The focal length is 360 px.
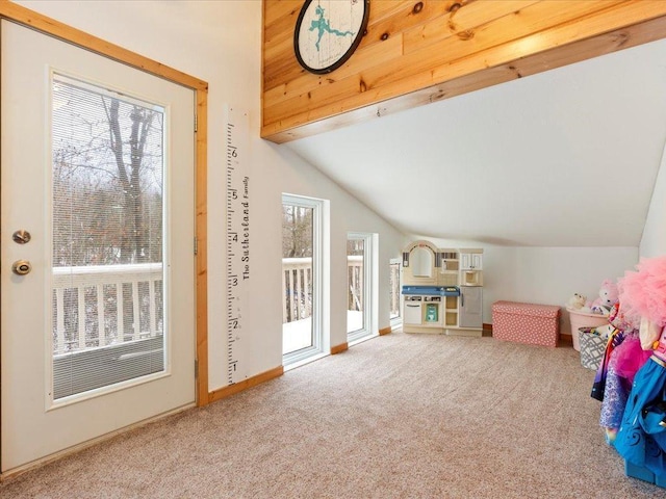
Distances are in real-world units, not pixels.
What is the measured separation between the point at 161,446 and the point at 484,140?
8.00 ft

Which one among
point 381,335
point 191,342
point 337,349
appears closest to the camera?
point 191,342

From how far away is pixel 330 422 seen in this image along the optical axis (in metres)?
2.00

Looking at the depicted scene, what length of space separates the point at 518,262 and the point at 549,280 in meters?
0.35

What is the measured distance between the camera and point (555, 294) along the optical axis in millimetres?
3752

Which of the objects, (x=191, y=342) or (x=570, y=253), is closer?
(x=191, y=342)

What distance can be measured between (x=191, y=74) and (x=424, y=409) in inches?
96.5

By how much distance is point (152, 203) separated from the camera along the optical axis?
2018 millimetres

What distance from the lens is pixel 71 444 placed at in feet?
5.62

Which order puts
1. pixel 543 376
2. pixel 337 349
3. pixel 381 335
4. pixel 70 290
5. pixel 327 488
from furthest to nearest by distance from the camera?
pixel 381 335 → pixel 337 349 → pixel 543 376 → pixel 70 290 → pixel 327 488

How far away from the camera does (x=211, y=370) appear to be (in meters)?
2.29

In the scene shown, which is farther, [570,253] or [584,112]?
[570,253]

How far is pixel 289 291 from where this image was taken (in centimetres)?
333

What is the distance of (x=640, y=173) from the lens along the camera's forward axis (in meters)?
2.17

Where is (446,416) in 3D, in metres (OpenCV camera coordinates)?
(0.65, 0.95, 2.05)

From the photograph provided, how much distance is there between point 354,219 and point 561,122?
195 centimetres

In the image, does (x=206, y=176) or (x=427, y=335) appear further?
(x=427, y=335)

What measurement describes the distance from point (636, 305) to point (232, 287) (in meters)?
2.14

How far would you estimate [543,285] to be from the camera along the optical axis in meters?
3.81

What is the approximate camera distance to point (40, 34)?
63.7 inches

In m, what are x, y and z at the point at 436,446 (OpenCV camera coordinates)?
(0.50, 0.96, 1.75)

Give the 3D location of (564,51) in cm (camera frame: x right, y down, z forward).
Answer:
(90, -77, 139)

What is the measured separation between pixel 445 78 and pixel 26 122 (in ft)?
6.15
